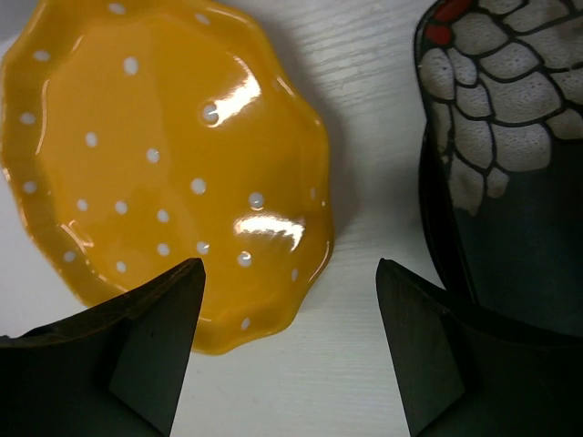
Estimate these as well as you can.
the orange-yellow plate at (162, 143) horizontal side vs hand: left
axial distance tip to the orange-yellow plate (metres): 0.067
